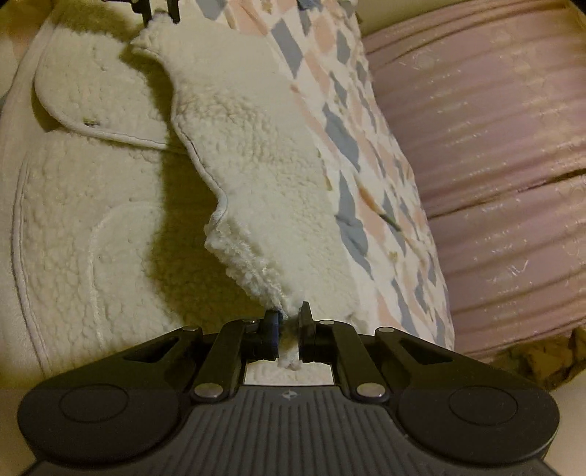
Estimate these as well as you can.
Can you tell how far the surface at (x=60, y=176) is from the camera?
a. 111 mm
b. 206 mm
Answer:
a
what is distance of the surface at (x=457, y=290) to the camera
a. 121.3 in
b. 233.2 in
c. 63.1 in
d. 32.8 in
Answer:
c
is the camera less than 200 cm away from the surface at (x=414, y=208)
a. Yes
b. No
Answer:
a
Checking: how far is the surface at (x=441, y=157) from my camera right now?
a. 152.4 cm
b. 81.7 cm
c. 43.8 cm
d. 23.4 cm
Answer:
a
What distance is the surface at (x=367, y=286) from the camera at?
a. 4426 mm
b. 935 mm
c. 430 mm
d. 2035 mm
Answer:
c
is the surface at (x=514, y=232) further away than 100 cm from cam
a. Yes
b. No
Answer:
a
